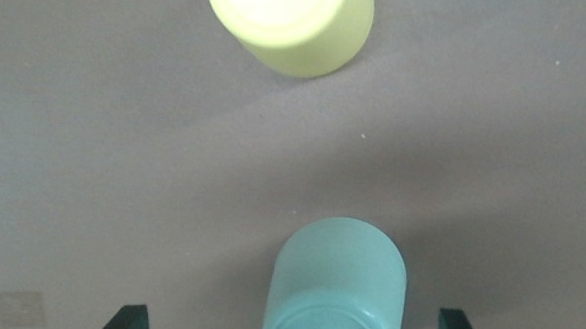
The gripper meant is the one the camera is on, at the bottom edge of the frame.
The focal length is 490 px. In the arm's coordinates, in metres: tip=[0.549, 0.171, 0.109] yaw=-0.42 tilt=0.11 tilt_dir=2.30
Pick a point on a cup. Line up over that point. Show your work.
Cup: pixel (333, 316)
Going straight down, the gripper lands at: (317, 270)
Gap right in the picture ≈ 0.008 m
Gap up in the picture ≈ -0.013 m
Picture right, in the arm's axes = (cos(yaw), sin(yaw)) = (cos(-0.42), sin(-0.42)) = (0.913, -0.408)
Picture up, in the arm's axes = (-sin(yaw), cos(yaw)) = (0.408, 0.913)
Move = gap right × picture right + gap up × picture up = 0.008 × (0.913, -0.408) + (-0.013) × (0.408, 0.913) = (0.002, -0.015) m
Goal = tip + move = (0.549, 0.171) + (0.002, -0.015) = (0.551, 0.156) m
Distance to move = √(0.002² + (-0.015)²) = 0.015 m
Lined up already (within 0.02 m)? 0.015 < 0.02, so yes
